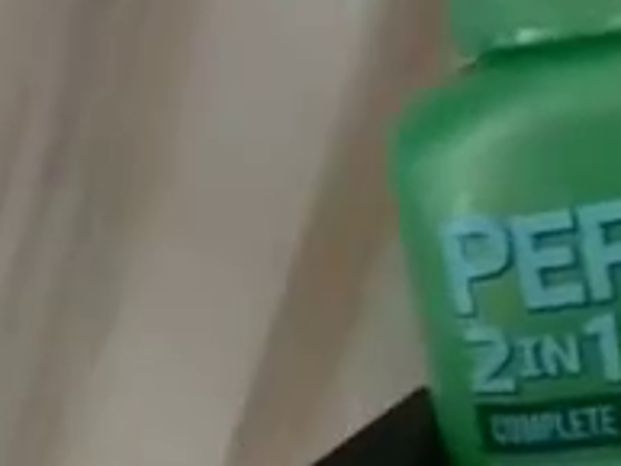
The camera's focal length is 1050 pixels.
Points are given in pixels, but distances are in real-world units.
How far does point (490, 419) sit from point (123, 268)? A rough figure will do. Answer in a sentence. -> Going straight from point (123, 268) to point (490, 419) covers 4 centimetres.
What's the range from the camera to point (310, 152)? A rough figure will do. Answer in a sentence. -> The range from the camera to point (310, 152) is 9 centimetres.
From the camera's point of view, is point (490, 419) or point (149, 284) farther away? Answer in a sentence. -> In terms of distance to the camera, between point (149, 284) and point (490, 419) the larger belongs to point (149, 284).
